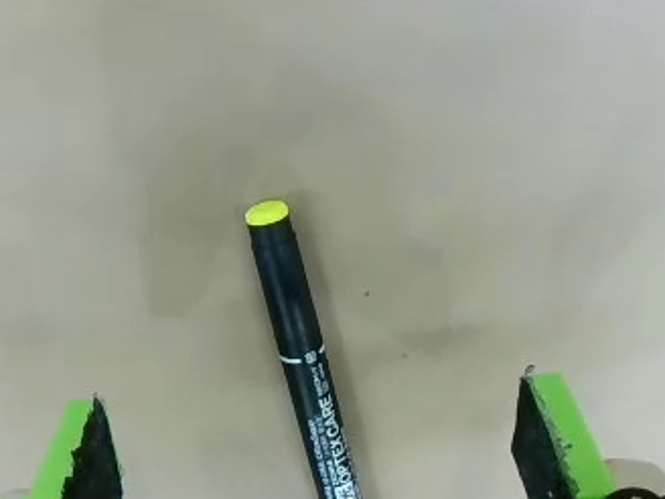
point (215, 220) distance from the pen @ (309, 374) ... 4 centimetres
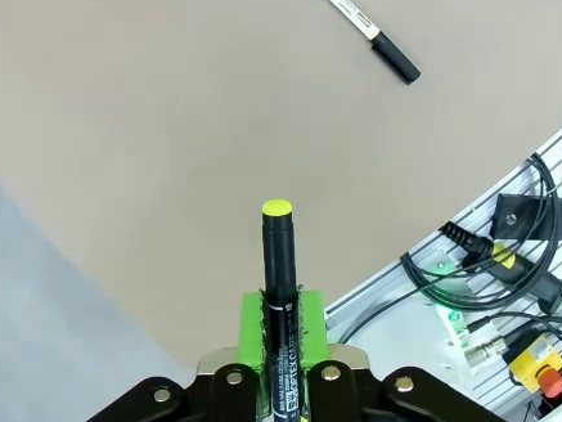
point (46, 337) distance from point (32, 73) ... 138 centimetres
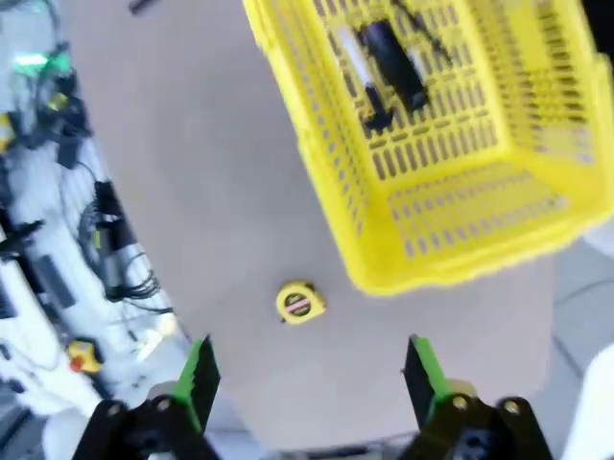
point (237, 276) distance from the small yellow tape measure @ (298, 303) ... 9 centimetres
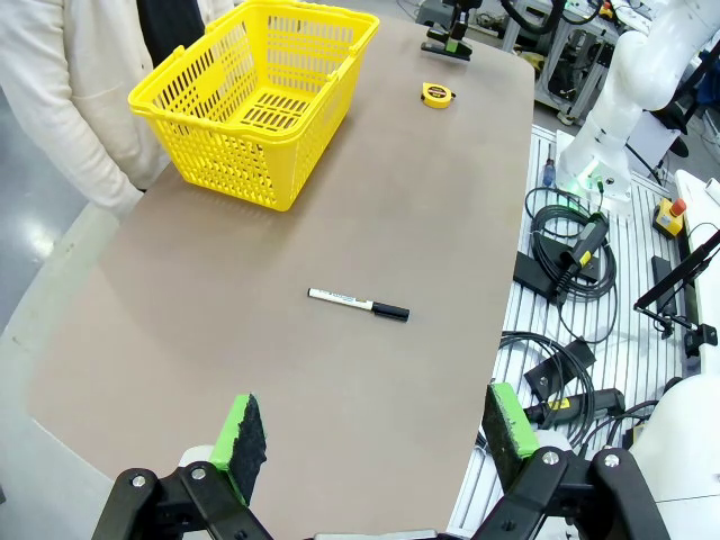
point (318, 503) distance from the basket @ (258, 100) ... 69 centimetres
